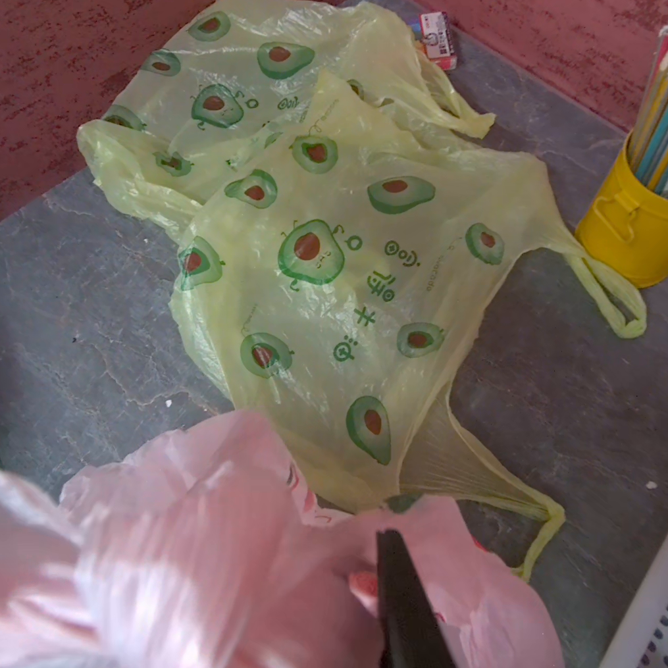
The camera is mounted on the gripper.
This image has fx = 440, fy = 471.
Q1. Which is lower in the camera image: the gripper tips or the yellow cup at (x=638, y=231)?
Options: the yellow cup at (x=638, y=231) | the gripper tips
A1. the gripper tips

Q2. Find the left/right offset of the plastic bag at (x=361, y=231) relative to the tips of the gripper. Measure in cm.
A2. Right: 1.1 cm

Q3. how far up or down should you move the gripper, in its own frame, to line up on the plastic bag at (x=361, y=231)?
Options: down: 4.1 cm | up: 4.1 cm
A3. down: 4.1 cm

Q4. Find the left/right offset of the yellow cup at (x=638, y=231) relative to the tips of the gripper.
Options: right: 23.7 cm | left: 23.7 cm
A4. right: 23.7 cm

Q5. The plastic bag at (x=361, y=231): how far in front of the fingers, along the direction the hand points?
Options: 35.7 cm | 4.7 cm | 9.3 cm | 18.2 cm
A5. 35.7 cm

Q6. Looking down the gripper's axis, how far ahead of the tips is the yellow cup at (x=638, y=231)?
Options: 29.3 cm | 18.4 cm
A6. 29.3 cm

